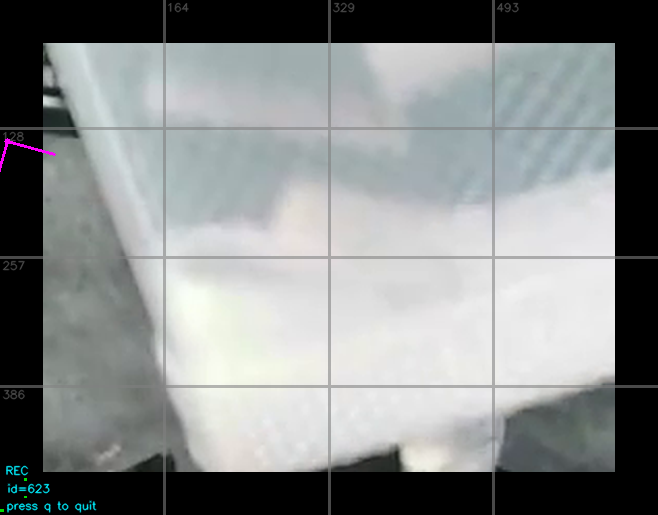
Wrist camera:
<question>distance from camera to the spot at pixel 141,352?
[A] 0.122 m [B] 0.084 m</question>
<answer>A</answer>
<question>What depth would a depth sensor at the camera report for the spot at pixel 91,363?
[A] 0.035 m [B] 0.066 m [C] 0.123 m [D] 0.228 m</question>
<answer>C</answer>
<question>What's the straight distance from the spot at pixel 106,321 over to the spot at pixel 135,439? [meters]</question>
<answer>0.018 m</answer>
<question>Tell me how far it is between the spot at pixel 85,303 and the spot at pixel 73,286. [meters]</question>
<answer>0.003 m</answer>
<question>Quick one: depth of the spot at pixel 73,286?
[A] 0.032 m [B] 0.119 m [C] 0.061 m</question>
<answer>B</answer>
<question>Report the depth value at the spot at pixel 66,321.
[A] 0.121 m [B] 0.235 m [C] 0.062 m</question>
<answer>A</answer>
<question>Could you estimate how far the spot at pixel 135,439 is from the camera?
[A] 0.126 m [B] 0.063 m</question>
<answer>A</answer>
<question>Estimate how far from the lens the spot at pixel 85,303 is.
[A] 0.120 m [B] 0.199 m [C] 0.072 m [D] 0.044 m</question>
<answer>A</answer>
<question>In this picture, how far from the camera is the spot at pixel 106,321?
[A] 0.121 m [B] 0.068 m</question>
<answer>A</answer>
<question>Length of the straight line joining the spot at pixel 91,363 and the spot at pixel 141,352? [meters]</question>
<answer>0.007 m</answer>
